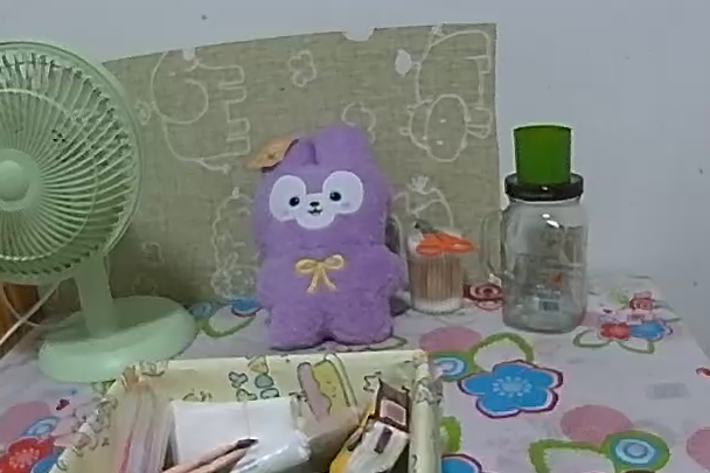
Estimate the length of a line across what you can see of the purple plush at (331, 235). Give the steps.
True size ≈ 12.7 cm
Endpoints: (255, 241), (386, 232)
Size in the image = √((386 - 255)² + (241 - 232)²) = 131 px
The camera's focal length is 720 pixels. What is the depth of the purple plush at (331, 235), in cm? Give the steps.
Distance from the camera = focal length · true size / size in the image = 720 · 12.7 / 131 = 69.8 cm
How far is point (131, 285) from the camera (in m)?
0.797
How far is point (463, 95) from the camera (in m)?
0.728
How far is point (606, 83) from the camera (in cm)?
72.6
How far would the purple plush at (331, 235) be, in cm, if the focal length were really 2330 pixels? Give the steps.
Distance from the camera = focal length · true size / size in the image = 2330 · 12.7 / 131 = 225.9 cm
